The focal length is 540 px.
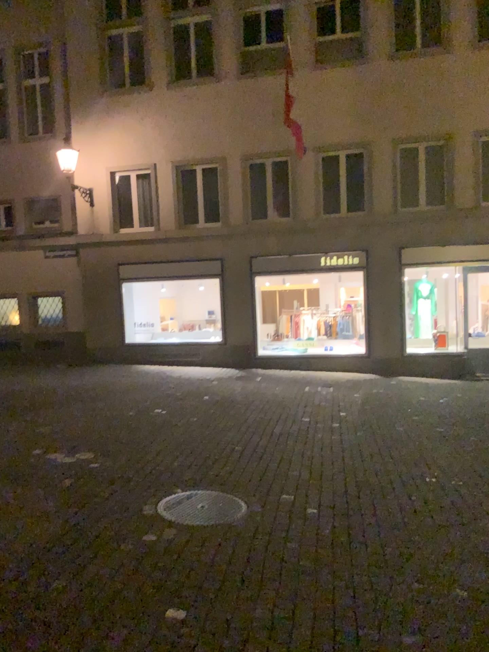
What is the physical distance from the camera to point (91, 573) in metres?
3.35

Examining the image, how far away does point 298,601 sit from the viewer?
3.14m

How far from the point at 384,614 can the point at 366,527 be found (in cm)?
117

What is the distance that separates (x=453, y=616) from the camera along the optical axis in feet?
9.84

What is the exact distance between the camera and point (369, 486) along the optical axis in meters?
4.99

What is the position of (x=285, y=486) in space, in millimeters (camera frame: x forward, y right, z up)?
(4895, 376, -1505)

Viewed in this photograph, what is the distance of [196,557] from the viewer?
362 cm

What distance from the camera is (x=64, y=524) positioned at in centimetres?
393

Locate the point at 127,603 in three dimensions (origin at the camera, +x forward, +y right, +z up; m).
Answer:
(3.06, -0.65, -1.60)

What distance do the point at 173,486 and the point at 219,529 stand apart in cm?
80

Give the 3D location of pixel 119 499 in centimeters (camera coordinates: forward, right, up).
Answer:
(442, -100, -146)

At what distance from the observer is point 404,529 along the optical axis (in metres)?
4.16

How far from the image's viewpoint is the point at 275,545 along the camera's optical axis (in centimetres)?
384

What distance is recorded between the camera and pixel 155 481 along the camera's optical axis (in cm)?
480
